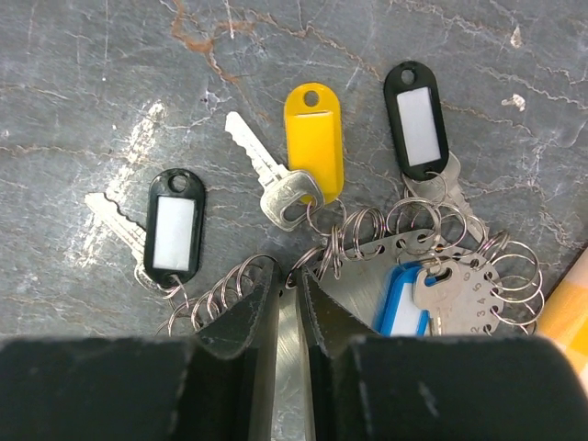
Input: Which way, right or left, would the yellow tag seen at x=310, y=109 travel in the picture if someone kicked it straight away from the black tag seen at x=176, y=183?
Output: right
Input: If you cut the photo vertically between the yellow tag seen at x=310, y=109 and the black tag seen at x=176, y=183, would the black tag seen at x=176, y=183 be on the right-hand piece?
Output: no
